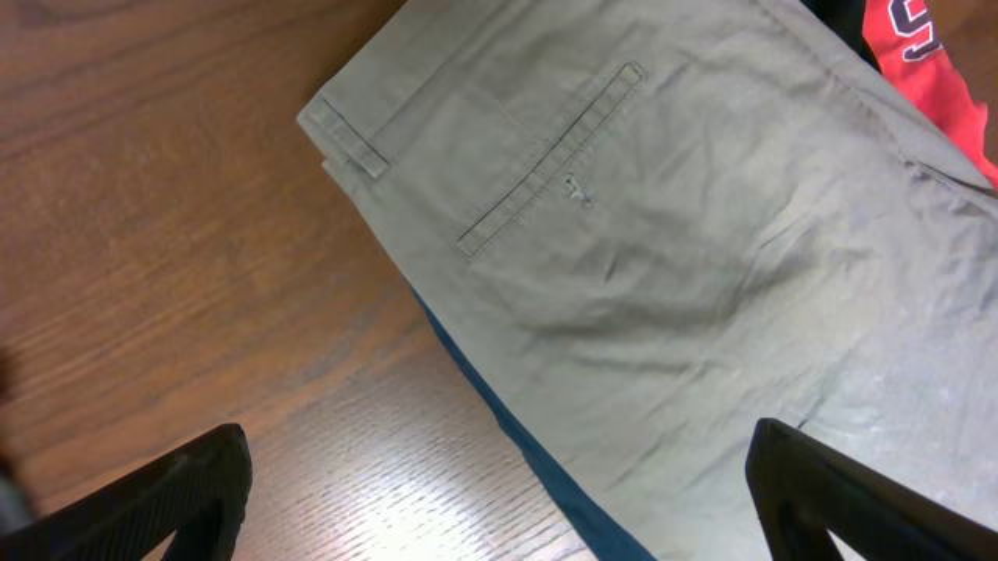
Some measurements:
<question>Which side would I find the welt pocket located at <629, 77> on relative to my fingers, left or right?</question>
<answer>Right, no doubt.</answer>
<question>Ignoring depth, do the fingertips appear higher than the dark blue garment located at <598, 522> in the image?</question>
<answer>Yes.</answer>
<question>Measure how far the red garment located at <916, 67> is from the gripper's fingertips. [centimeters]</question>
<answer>roughly 39.0 centimeters</answer>
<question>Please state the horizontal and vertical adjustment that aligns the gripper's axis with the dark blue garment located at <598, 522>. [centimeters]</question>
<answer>Go 6.2 centimeters right and 19.2 centimeters down.</answer>
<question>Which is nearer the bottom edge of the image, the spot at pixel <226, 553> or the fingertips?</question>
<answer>The spot at pixel <226, 553> is nearer the bottom of the image than the fingertips.</answer>
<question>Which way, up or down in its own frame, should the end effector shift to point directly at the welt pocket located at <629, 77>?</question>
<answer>Shift up.</answer>
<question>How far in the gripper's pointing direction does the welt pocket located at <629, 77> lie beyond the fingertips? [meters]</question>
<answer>Approx. 0.220 meters.</answer>
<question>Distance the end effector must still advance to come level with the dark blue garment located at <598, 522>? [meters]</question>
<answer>Estimated 0.146 meters.</answer>
